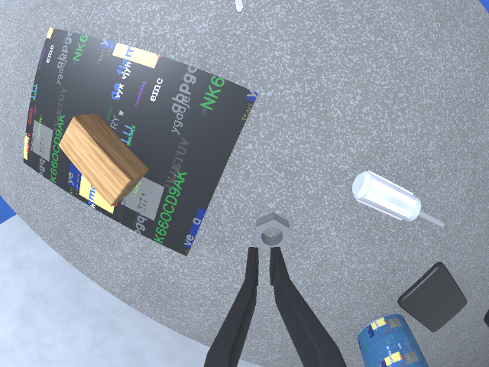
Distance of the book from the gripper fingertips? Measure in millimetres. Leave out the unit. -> 122
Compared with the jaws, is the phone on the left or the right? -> right
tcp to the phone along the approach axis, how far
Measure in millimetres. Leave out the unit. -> 22
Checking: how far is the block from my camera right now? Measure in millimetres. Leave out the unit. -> 136
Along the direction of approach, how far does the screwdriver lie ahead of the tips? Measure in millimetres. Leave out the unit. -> 18
